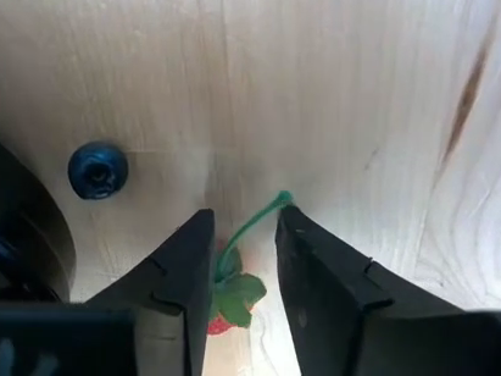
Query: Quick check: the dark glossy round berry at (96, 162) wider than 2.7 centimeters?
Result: no
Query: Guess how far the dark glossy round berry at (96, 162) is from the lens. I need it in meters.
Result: Maybe 0.099 meters.
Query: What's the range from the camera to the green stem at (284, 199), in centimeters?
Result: 10.1 centimeters.
